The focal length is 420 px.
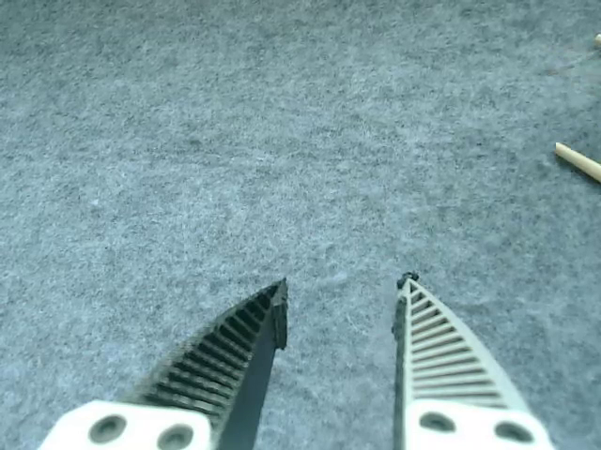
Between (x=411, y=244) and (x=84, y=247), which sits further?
(x=84, y=247)

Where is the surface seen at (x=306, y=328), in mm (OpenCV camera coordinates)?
(2, 41, 167)

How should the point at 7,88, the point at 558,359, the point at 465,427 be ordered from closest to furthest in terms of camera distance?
1. the point at 465,427
2. the point at 558,359
3. the point at 7,88

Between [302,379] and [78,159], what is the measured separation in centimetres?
17.1

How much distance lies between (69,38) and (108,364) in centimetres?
22.2

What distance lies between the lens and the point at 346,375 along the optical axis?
15.7 centimetres

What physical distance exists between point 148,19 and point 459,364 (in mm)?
278

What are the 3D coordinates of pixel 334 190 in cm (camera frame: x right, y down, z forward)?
(1.6, -1.5, 19.0)

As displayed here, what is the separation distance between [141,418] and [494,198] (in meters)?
0.153

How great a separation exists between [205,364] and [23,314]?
156mm

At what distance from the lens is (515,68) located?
0.197m

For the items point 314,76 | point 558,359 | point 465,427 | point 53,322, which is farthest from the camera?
point 314,76

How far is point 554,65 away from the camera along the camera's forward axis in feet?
0.634

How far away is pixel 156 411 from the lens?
0.070m

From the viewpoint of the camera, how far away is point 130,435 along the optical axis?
0.065 meters

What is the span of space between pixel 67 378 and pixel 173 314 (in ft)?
0.169

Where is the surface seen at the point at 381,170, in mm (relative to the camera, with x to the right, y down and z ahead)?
(36, -24, 190)

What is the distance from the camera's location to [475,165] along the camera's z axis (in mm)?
181

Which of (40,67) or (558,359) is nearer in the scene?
(558,359)

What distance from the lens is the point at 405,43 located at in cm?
21.8

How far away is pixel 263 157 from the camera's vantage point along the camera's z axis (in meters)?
0.207

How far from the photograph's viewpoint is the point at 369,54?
0.220m
